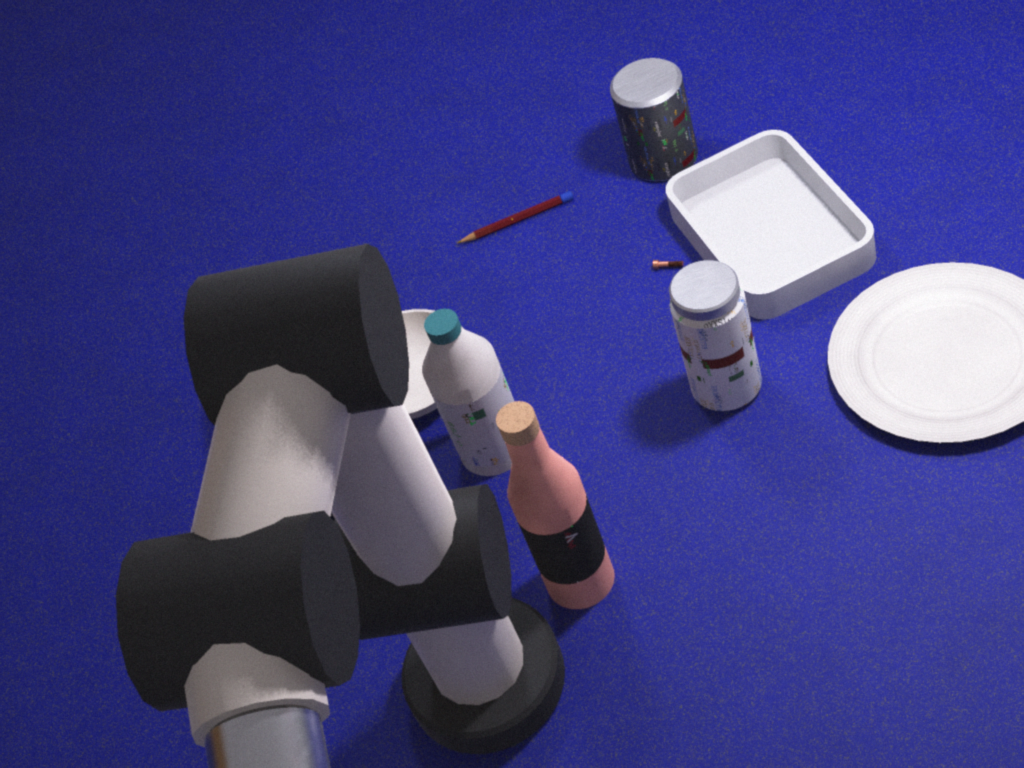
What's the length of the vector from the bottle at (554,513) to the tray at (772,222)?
0.48 m
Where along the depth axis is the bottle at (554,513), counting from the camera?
1.24 m
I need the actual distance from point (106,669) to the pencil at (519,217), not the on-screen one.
0.62 m
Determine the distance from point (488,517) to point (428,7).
0.97 m
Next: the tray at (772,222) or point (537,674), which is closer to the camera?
point (537,674)
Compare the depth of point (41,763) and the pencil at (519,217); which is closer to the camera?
point (41,763)
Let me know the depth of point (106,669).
1.42 m
